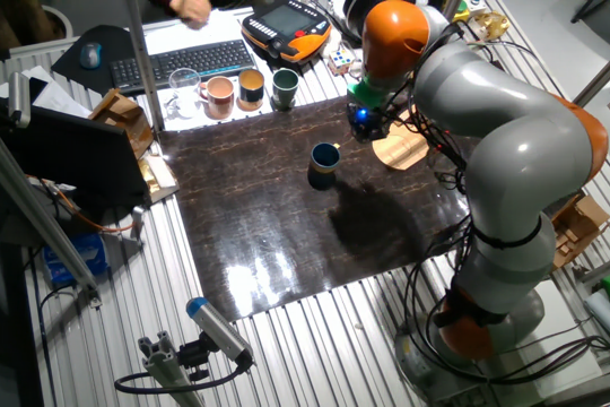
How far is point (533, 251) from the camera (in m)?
0.81
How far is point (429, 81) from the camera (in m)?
0.87
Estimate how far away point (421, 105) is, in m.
0.90
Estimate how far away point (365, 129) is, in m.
1.27
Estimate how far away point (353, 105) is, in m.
1.27
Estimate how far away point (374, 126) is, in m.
1.25
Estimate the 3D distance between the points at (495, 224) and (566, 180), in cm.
11.4
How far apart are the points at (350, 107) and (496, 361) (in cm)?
66.9
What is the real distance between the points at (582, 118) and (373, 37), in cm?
40.5
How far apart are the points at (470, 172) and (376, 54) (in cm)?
35.6
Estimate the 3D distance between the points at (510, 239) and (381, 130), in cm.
53.4
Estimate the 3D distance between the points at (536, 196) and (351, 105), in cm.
63.7
